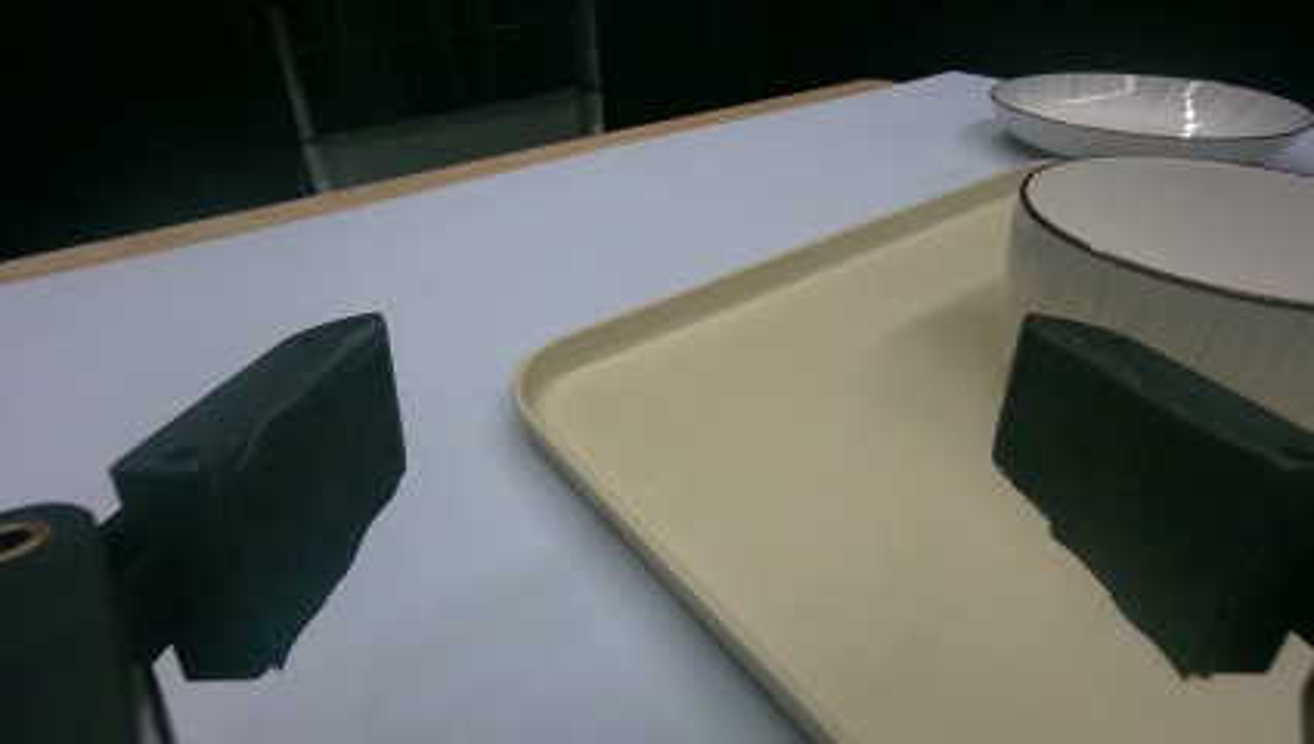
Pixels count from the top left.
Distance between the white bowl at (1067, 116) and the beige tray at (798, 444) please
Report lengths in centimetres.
42.8 centimeters

